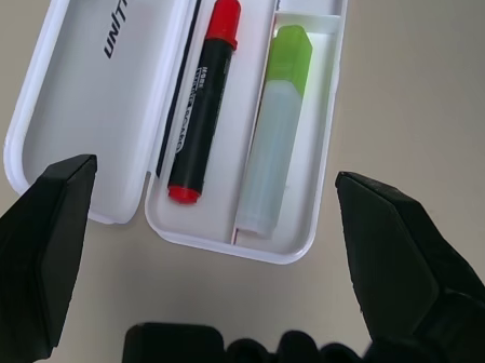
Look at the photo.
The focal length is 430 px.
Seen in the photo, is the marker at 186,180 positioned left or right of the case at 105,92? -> right
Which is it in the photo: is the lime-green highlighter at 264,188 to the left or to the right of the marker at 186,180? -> right
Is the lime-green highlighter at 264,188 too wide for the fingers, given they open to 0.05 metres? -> No
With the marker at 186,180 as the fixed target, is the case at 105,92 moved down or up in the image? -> down
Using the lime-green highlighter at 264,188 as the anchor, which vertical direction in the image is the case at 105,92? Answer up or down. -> up
